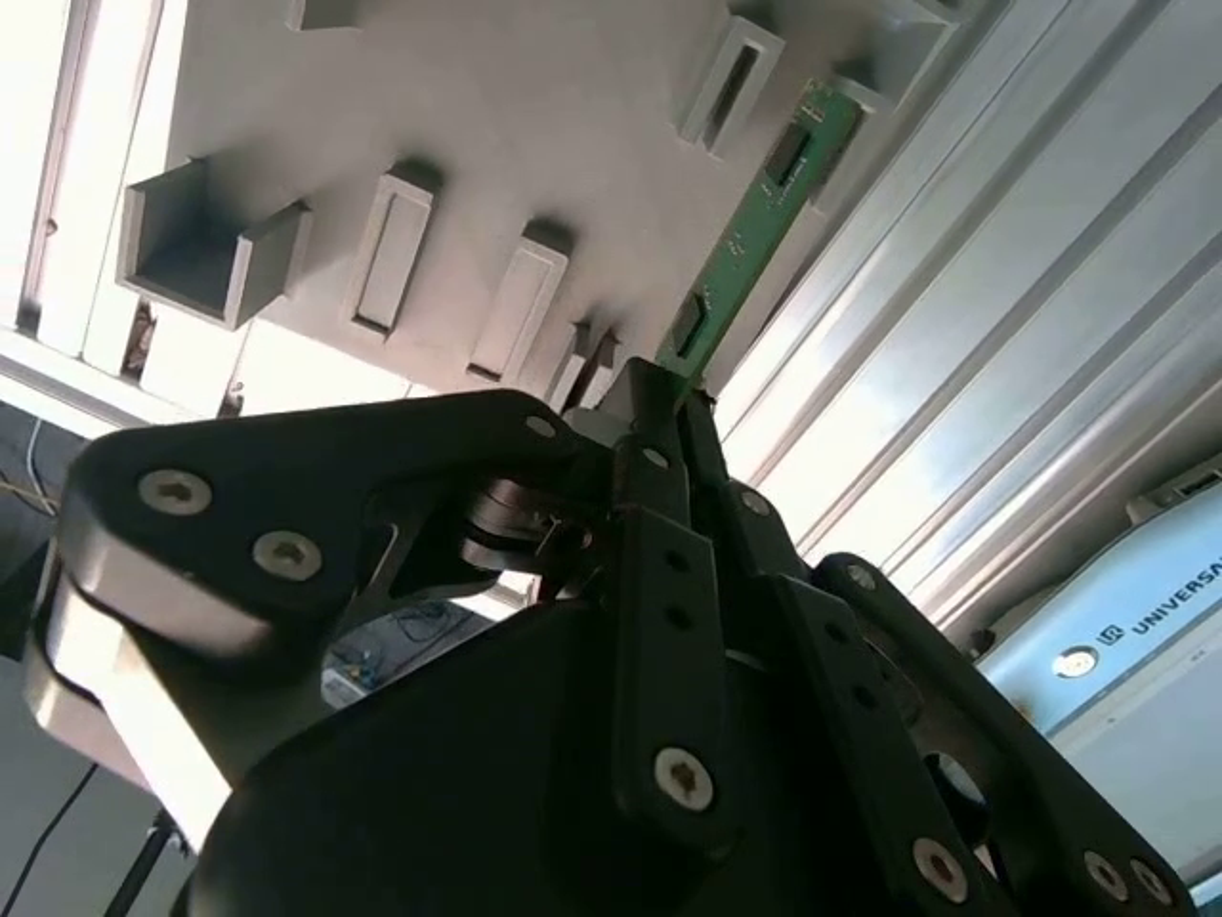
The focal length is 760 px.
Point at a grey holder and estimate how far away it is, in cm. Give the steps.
Location: (218, 272)
Opposite edges: (125, 210), (289, 272)
Span in the image = sqrt((289 - 125)^2 + (272 - 210)^2) = 175 px
Real span ≈ 5.2 cm
Depth = focal length * real span / span in the image = 760 * 5.2 / 175 = 22.6 cm
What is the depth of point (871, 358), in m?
0.28
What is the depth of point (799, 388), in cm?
29.2
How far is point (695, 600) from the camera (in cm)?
8.9
